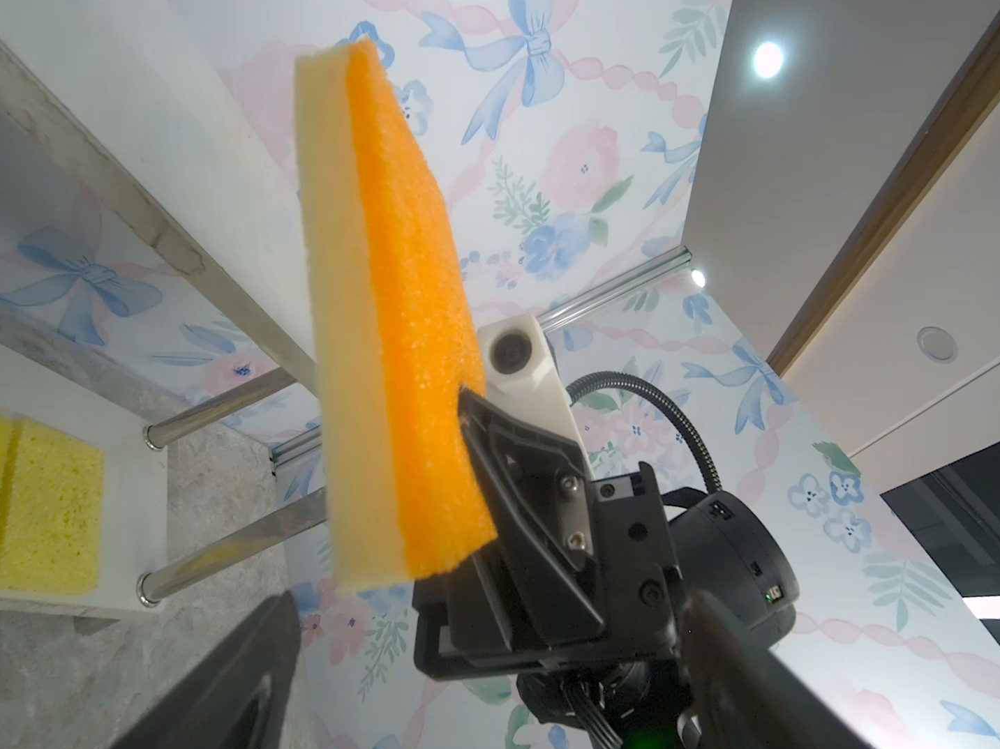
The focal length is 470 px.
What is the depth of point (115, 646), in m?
0.46
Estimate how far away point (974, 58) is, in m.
1.32
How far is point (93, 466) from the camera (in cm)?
42.4
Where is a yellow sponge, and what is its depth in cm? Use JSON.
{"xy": [47, 558], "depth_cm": 35.3}
